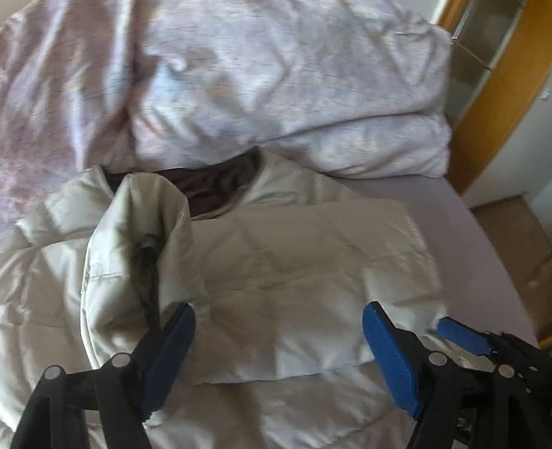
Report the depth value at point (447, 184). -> Around 48.9 centimetres
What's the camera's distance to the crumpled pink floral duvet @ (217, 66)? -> Around 27.0 centimetres
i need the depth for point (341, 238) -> Around 27.4 centimetres
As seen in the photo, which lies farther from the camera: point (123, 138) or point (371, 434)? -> Point (123, 138)
